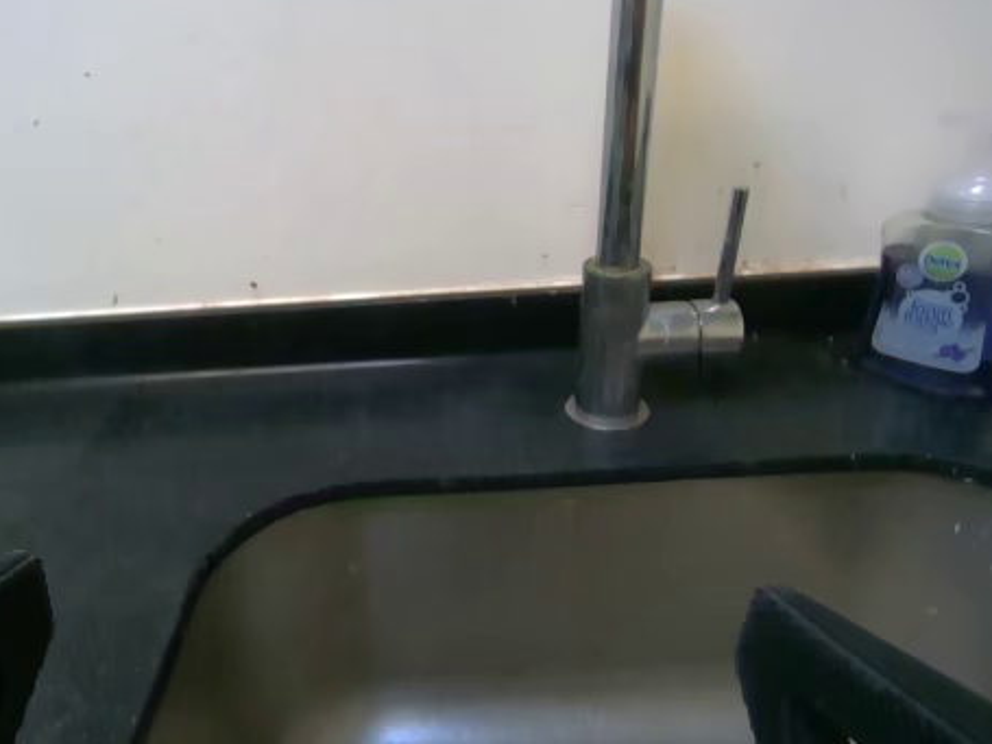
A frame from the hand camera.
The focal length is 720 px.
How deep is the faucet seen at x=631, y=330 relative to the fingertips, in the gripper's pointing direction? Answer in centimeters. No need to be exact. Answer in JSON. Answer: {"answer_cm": 28}
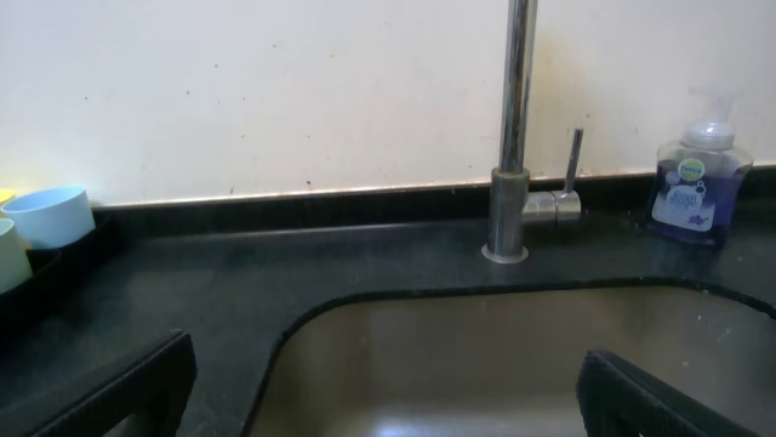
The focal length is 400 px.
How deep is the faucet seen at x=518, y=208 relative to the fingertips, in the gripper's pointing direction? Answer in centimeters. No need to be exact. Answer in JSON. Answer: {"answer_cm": 28}
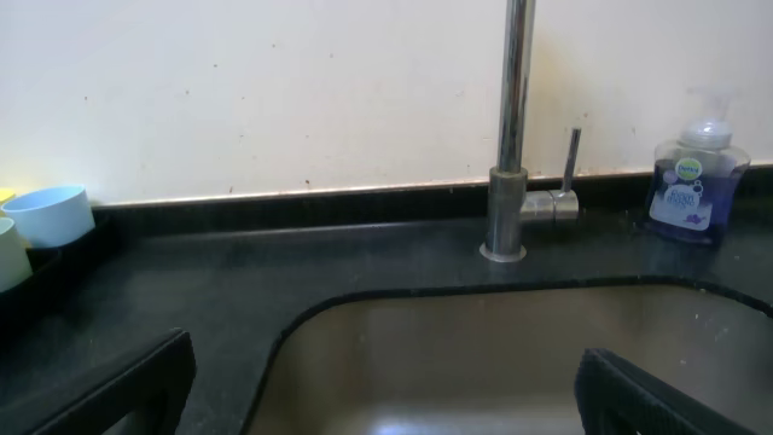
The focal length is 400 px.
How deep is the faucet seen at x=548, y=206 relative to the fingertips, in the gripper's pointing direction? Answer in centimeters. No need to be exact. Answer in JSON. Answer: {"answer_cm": 29}
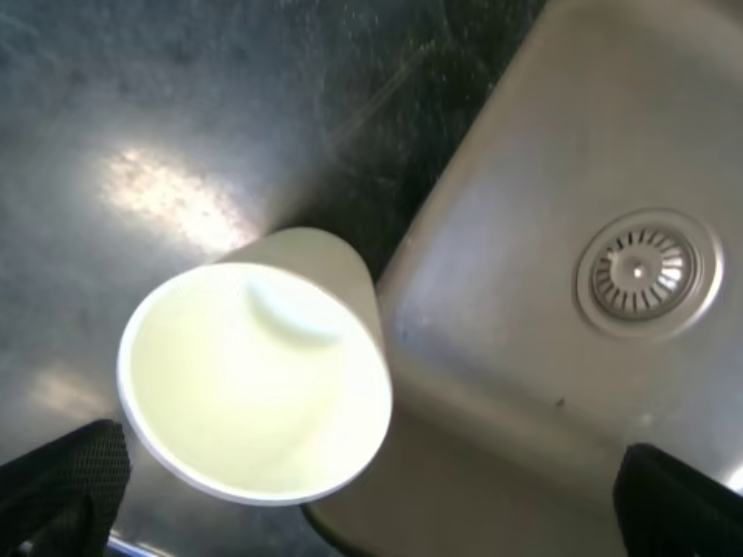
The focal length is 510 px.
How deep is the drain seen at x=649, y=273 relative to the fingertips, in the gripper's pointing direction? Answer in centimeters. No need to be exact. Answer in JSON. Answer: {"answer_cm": 12}
